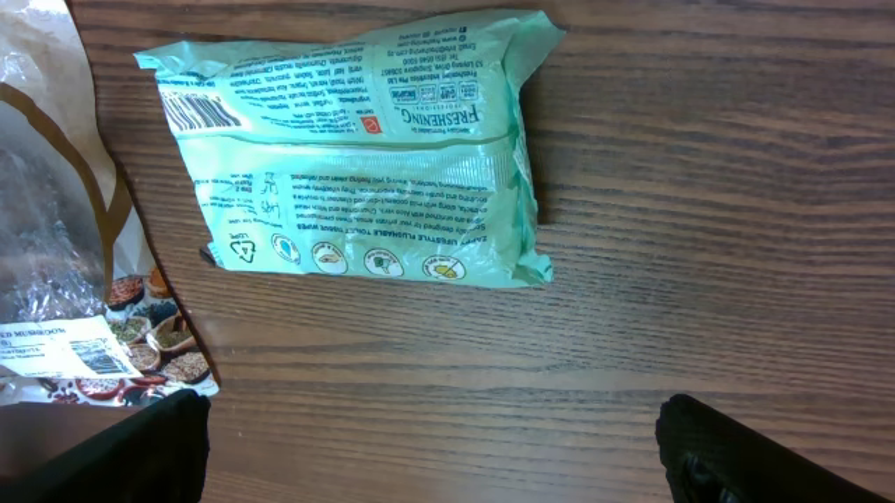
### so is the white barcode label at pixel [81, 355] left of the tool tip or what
yes

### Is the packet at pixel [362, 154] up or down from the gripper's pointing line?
up

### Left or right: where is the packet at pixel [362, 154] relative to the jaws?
left

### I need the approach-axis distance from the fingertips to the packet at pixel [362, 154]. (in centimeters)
5 cm

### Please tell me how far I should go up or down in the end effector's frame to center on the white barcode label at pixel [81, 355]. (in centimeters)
down: 5 cm

